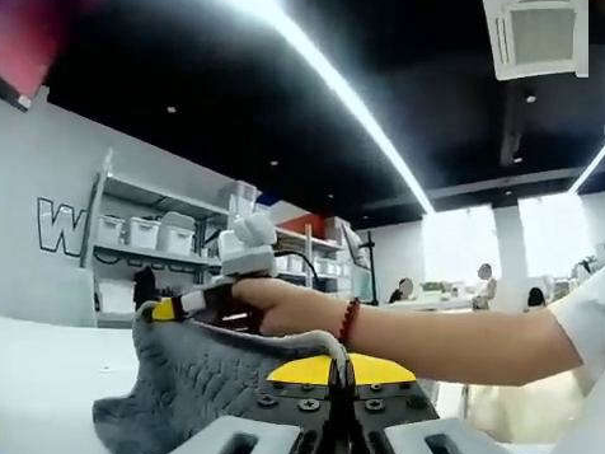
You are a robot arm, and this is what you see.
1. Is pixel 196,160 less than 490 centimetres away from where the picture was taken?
Yep.
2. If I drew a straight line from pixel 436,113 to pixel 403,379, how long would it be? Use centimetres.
Roughly 310.7 centimetres.
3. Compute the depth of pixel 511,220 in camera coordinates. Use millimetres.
Roughly 4361 millimetres.
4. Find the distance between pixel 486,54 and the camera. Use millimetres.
Roughly 1562 millimetres.
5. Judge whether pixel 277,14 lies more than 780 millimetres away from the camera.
Yep.
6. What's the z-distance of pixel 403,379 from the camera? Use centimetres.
Roughly 8.0 centimetres.
